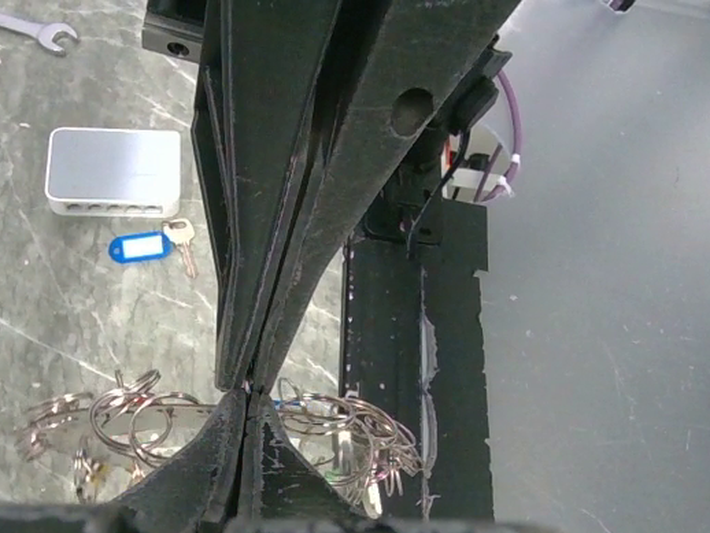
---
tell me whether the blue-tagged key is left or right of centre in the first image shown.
left
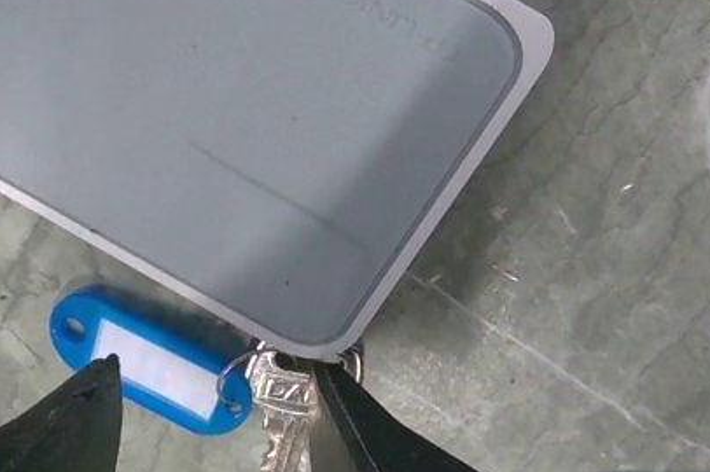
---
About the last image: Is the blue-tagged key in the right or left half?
left
